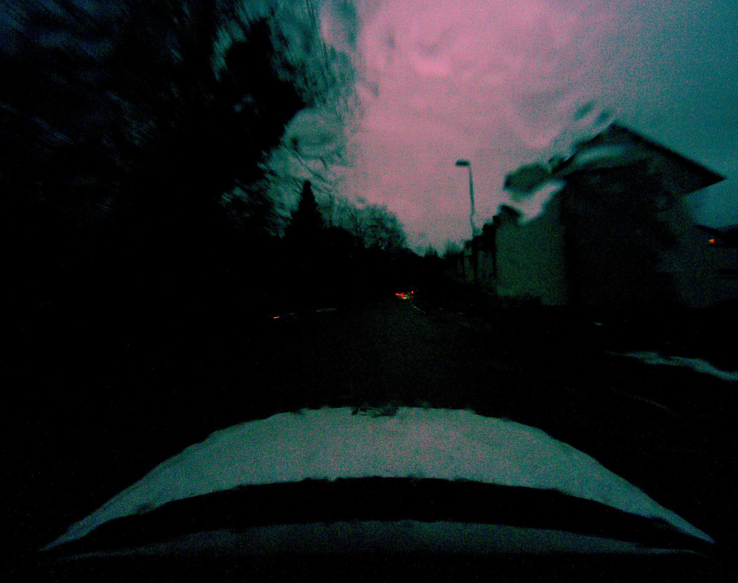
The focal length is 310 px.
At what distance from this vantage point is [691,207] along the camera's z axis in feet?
55.4

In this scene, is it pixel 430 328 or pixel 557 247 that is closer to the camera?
pixel 430 328

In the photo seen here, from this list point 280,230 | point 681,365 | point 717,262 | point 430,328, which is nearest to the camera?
point 681,365

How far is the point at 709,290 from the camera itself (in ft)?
54.5

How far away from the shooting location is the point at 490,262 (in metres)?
20.0

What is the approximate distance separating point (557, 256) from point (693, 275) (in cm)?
687

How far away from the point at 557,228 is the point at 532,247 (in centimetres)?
177

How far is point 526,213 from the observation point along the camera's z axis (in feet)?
59.9

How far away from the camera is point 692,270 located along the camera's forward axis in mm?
16793

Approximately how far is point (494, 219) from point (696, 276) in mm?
11108

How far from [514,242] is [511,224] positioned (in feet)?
3.44

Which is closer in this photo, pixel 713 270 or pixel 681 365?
pixel 681 365

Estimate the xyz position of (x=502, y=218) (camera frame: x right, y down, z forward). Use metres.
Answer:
(7.97, -4.27, 18.39)

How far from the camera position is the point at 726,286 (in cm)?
1648

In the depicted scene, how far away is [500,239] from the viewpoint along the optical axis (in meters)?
18.4

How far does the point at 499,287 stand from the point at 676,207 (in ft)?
33.9

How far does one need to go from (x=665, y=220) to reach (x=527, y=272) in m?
7.76

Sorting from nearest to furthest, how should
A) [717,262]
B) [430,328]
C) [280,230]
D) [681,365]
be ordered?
[681,365] → [430,328] → [280,230] → [717,262]

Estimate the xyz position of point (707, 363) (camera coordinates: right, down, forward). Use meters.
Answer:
(5.64, 1.18, 5.12)

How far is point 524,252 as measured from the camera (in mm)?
18147

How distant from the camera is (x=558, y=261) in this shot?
1785cm

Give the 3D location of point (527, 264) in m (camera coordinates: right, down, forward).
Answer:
(9.32, -1.59, 18.11)

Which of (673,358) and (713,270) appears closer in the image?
(673,358)
